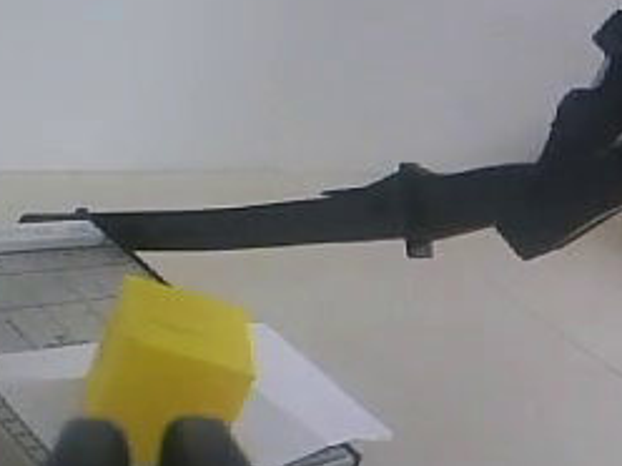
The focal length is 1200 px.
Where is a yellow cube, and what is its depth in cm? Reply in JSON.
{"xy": [176, 349], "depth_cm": 51.8}
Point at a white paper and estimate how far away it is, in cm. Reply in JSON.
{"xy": [299, 412], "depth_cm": 62.1}
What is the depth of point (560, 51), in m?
1.219
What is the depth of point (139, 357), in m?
0.517
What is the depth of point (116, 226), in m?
0.729
